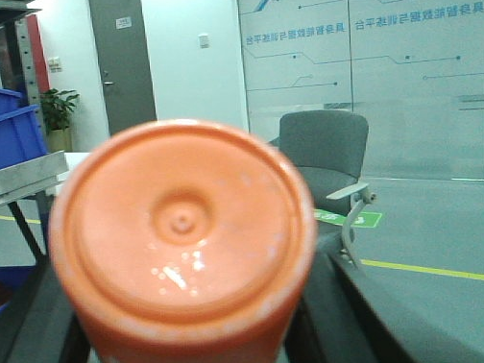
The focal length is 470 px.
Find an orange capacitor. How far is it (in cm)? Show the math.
Position in the image: (182, 225)
Edges: (53, 261), (311, 261)
Size in the image = 311 - 53 = 258 px
Real size ≈ 4.2 cm
Depth = focal length × real size / size in the image = 470 × 4.2 / 258 = 7.7 cm
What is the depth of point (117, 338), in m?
0.072
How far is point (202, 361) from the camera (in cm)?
7.3
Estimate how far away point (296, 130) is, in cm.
214.8
